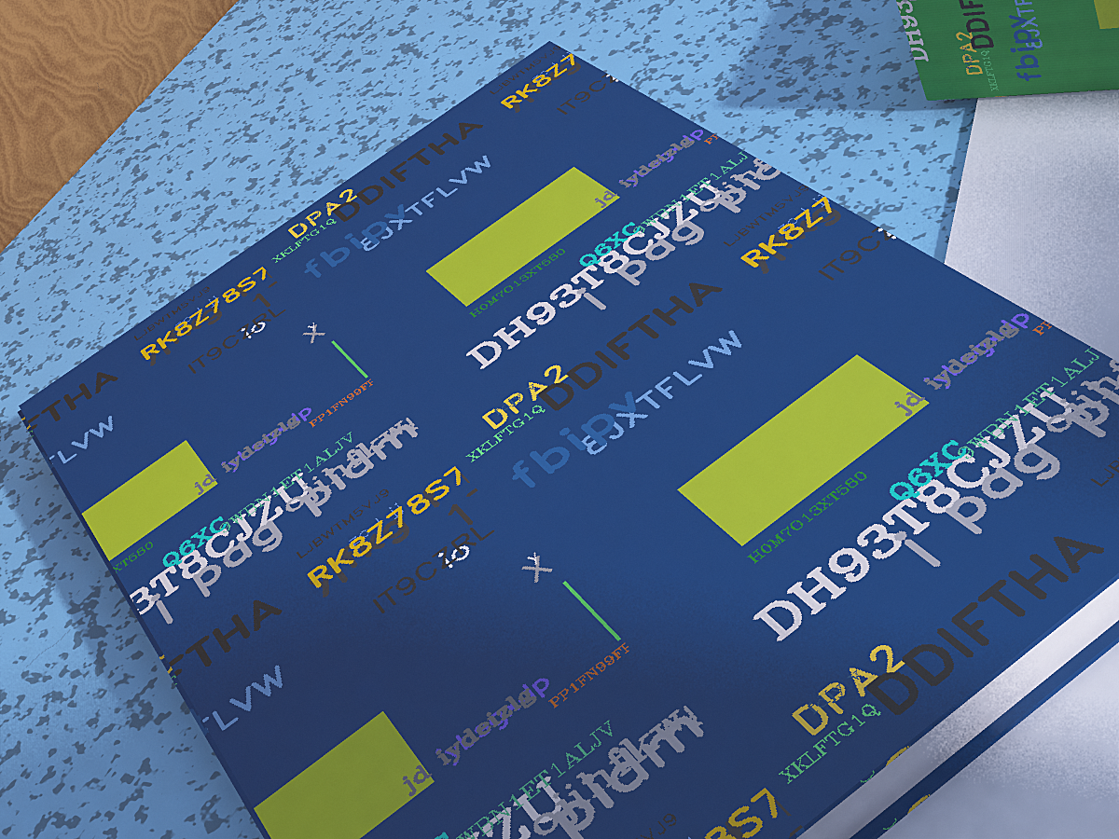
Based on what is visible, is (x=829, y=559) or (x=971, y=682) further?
(x=829, y=559)

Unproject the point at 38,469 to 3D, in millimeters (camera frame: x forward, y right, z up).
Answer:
(374, -109, -10)

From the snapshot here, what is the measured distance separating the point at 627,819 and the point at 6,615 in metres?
0.158

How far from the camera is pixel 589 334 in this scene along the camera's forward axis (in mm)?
311

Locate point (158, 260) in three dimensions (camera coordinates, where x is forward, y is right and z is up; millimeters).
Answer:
(417, -93, 37)

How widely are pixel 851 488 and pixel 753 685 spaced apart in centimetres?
3.6

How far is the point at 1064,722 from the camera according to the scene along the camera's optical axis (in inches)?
9.19

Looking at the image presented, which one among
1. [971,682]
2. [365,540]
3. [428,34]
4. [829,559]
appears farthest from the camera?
[428,34]

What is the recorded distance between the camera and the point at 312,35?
47.1 centimetres

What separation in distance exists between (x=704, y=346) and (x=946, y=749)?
0.287 ft

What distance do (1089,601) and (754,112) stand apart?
0.162 m

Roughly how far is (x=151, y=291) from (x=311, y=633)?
0.491 ft

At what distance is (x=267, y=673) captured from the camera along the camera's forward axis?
281 millimetres

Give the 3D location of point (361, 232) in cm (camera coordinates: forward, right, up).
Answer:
(36.4, -4.0, 3.8)

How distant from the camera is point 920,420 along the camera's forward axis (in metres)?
0.265

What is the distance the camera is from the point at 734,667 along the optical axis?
0.805ft

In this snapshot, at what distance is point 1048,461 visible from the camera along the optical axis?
9.84 inches

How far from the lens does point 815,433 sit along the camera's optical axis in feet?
0.892

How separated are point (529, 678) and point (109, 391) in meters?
0.138

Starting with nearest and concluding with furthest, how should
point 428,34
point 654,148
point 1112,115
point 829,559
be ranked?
point 829,559 < point 1112,115 < point 654,148 < point 428,34

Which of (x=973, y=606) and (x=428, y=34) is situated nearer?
(x=973, y=606)

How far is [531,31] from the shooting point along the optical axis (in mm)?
426

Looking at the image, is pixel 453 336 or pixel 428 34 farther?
pixel 428 34
